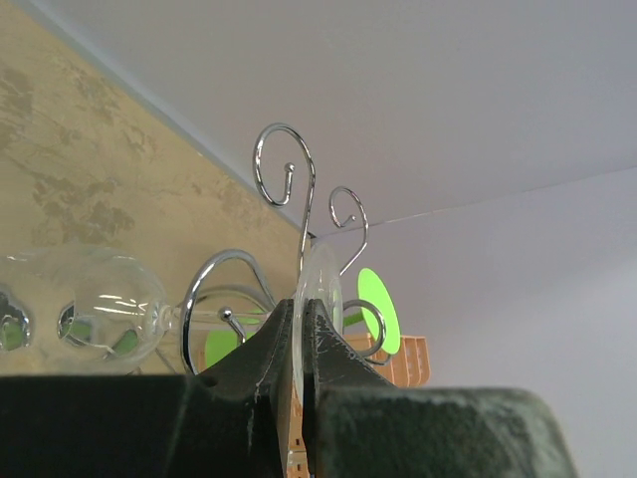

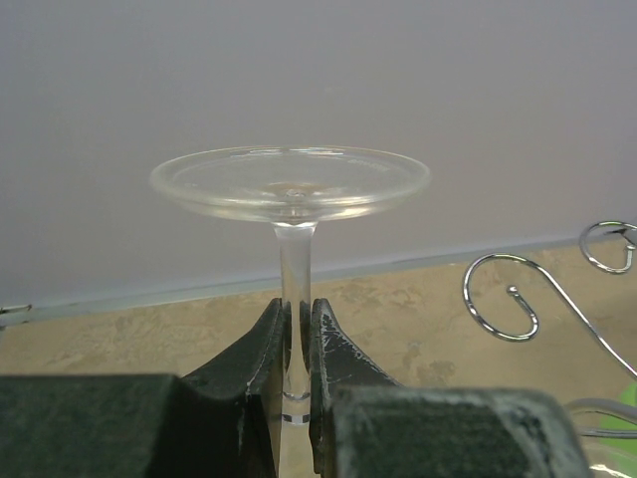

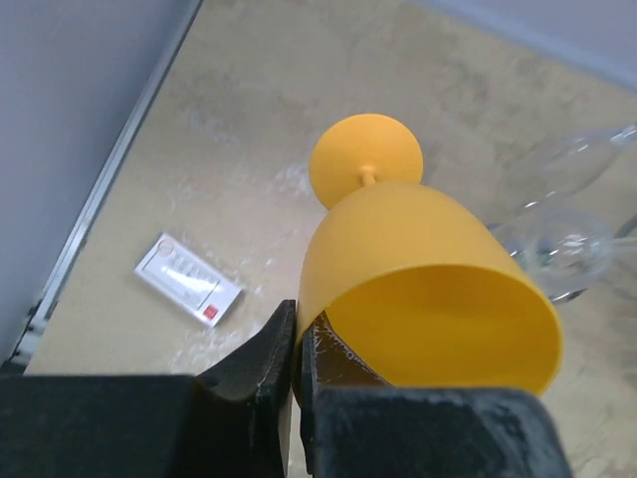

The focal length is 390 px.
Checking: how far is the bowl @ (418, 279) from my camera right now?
About 0.178 meters from the camera.
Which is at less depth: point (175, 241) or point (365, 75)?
That's point (175, 241).
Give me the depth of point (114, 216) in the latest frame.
0.479 meters.
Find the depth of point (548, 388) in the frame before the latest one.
Looks like 0.534 meters.
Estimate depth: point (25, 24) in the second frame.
0.342 meters, roughly.
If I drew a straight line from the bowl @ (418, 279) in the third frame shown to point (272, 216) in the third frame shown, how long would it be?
0.351 meters or so.
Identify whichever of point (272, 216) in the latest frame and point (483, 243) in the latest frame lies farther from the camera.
Looks like point (272, 216) in the latest frame.
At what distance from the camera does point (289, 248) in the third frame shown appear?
About 0.502 meters.
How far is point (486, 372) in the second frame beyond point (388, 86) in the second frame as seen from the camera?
Point (486, 372) in the second frame is farther by 0.074 meters.
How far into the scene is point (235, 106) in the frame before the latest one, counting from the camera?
0.440 meters from the camera.
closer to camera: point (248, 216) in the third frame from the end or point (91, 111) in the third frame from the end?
I'd say point (91, 111) in the third frame from the end.
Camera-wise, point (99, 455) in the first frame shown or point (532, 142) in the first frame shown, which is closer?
That's point (99, 455) in the first frame shown.
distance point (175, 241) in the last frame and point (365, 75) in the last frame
It's about 0.360 meters.
